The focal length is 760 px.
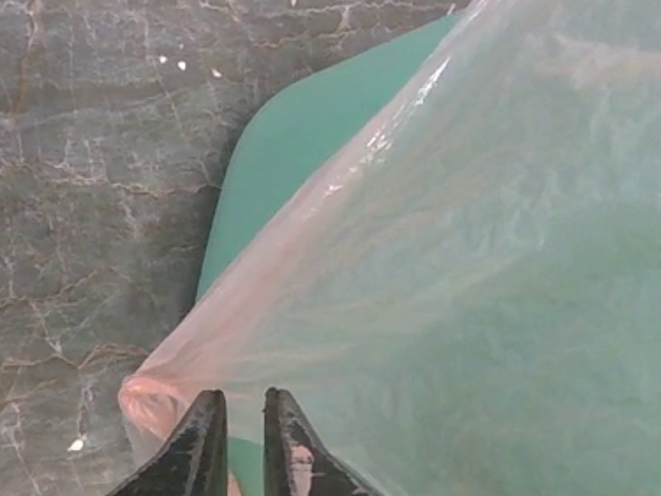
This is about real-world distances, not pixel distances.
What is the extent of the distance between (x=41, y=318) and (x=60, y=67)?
79 mm

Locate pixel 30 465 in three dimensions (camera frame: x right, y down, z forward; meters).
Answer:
(-0.094, 0.068, 0.227)

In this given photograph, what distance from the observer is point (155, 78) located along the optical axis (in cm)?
25.7

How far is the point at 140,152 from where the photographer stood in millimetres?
253

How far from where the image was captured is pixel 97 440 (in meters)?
0.24

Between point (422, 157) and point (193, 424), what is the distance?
105mm

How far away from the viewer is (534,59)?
193mm

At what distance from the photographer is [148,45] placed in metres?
0.26

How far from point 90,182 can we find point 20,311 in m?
0.05

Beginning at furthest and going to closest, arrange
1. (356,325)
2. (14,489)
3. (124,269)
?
(124,269) → (14,489) → (356,325)

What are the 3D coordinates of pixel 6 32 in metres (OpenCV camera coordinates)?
(-0.098, -0.065, 0.226)

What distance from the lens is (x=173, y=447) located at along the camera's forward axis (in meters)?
0.11

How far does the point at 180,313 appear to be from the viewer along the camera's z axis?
0.26m

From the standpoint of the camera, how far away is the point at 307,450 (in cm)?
10.9

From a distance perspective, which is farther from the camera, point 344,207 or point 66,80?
point 66,80

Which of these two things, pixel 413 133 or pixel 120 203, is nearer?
pixel 413 133

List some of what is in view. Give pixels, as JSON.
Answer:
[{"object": "bag", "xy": [638, 239]}]

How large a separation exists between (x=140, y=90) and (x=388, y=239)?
0.11 metres
